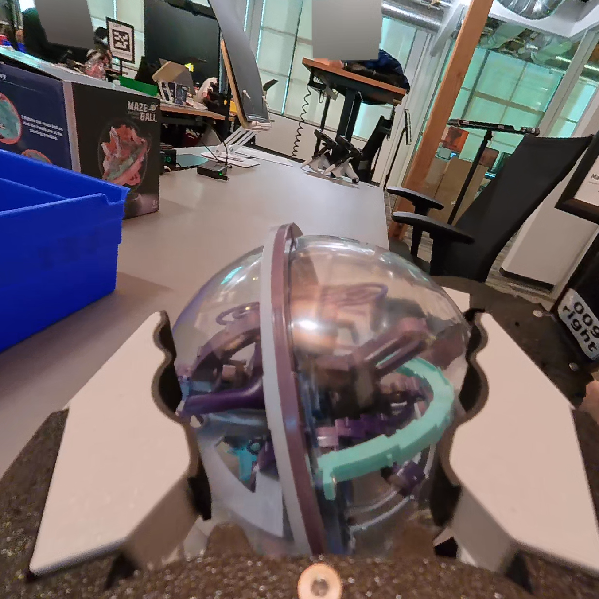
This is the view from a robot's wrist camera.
Find the distance between the point at (1,375) and the camera. A rough figure will do.
25 cm
Find the distance between the point at (581,236) and the camera. A rough figure will do.
353 cm
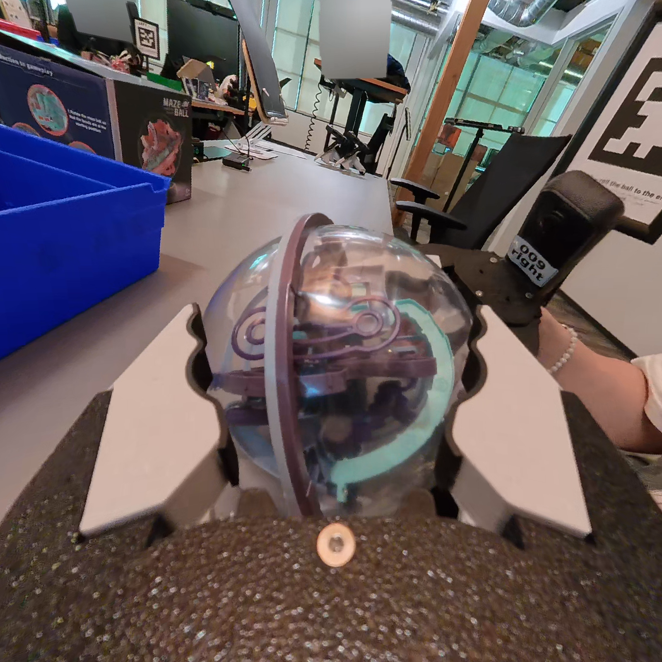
Find the distance between the point at (230,212) and the camera. A rough figure will do.
61 cm
Find the distance between the point at (647,247) and the camera. A rough figure will do.
260 cm
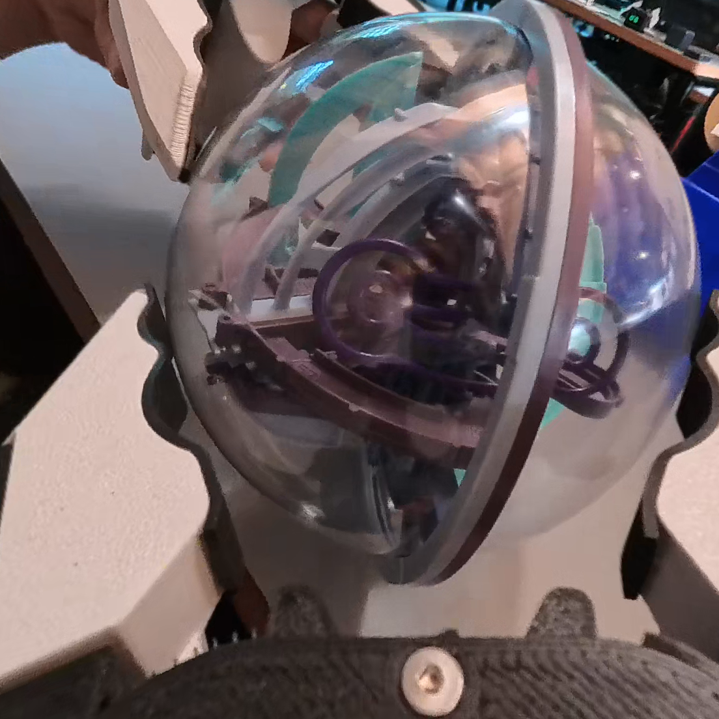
Find the distance between the point at (626,671) and the camera. A rough figure will do.
5 cm
Find the distance between the point at (711,564) and the camera. A rough figure will do.
6 cm
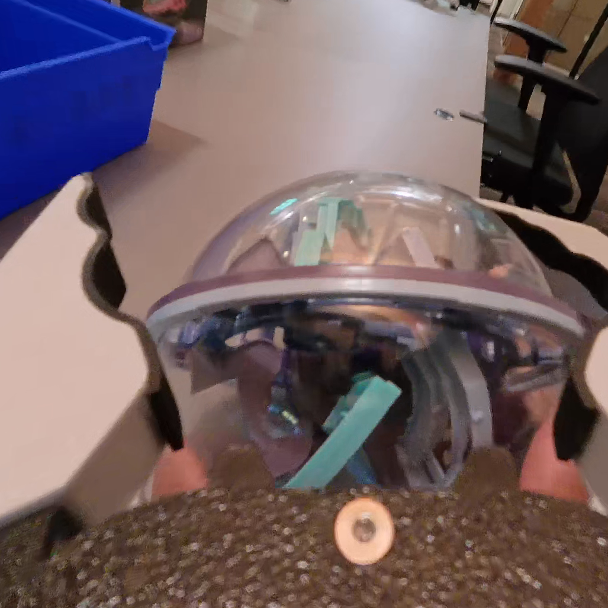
Find the distance between the point at (38,108) and the camera. A rough figure will do.
29 cm
Find the distance between the point at (562,354) and the camera. A rough figure will do.
13 cm
